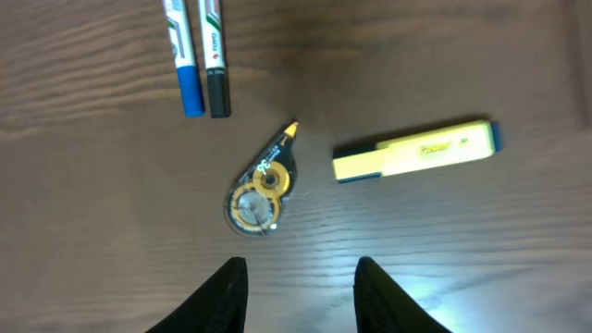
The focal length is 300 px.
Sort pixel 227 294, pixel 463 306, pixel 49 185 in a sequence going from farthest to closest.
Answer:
1. pixel 49 185
2. pixel 463 306
3. pixel 227 294

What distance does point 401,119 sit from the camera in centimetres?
22.6

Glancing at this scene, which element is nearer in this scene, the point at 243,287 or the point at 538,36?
the point at 243,287

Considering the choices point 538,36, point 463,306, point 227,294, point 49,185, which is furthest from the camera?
point 49,185

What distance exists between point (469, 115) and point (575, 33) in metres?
0.084

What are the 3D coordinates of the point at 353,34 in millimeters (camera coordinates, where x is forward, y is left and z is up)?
(226, -42, 100)

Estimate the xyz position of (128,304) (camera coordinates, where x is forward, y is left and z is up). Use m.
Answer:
(0.280, 0.161, -0.130)

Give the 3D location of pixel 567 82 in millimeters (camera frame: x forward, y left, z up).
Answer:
(206, -186, 58)

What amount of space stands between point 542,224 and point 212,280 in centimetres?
24.5

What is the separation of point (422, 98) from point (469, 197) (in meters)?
0.082

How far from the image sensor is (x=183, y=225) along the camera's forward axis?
26.3 cm

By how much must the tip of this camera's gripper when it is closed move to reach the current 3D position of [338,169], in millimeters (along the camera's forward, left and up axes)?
(126, -30, 32)

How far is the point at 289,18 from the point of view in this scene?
0.232 m

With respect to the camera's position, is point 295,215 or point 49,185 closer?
point 295,215

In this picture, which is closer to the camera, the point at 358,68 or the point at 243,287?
the point at 243,287

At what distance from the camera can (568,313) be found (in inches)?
8.62

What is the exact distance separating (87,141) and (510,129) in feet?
1.147

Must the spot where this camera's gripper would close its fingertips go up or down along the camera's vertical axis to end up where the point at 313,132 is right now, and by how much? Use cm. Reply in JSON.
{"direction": "up", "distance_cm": 6.1}

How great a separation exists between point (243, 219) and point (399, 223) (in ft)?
0.400

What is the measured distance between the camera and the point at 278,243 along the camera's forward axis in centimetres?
25.0

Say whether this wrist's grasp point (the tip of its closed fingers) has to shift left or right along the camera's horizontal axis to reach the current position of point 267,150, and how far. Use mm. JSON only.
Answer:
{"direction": "left", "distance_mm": 23}

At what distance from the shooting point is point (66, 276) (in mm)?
289

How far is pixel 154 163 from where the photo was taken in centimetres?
26.2

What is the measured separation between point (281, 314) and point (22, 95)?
31.2 cm

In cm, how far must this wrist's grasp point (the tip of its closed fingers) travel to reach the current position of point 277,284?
17.3

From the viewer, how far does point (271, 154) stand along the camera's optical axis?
0.230m

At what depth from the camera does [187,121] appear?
25.4 cm
